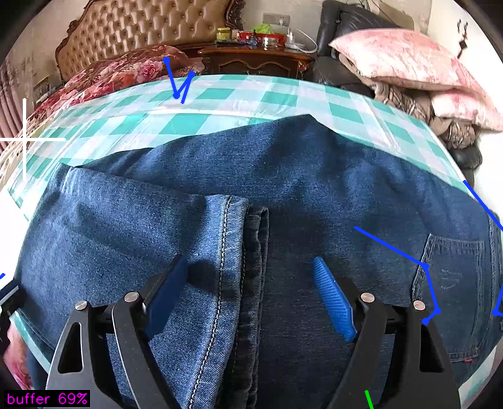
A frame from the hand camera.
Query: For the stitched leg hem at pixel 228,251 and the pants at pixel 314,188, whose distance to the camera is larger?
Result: the pants
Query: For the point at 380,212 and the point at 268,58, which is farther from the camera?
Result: the point at 268,58
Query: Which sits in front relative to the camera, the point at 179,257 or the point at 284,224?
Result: the point at 179,257
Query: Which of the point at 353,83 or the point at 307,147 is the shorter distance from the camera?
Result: the point at 307,147
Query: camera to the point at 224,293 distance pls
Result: 9.6 cm
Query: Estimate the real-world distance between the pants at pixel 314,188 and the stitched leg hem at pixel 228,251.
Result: 7.9 cm
